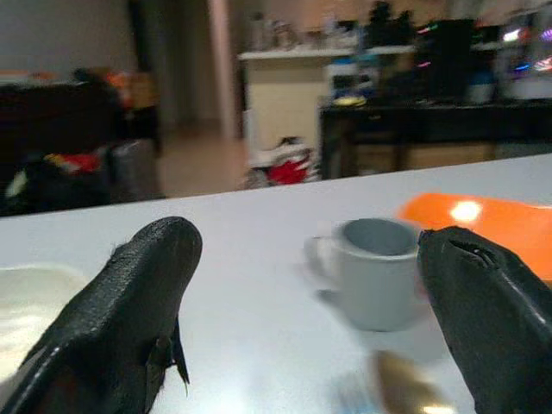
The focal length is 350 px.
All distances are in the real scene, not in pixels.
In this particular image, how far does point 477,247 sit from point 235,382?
248 mm

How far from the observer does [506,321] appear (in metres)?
0.066

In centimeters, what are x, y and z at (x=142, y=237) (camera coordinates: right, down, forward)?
(-3.1, 0.7, 7.9)

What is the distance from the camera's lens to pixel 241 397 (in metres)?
0.263

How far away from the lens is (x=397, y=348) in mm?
298

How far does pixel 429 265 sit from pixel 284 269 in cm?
33.3

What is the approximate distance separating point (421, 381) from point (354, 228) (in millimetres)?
148

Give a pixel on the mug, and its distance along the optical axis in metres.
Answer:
(375, 272), 0.291 metres

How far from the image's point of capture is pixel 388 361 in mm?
279

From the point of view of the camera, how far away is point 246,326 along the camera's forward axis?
0.334m

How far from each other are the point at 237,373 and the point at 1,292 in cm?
22.5

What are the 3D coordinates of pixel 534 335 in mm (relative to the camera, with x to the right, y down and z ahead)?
(45, 22, 62)

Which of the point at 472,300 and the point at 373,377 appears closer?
the point at 472,300

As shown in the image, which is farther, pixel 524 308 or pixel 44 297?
pixel 44 297

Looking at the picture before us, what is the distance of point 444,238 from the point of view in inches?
3.45

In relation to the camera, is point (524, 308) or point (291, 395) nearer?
point (524, 308)

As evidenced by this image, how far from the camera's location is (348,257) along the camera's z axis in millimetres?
293

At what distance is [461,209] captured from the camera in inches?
17.77
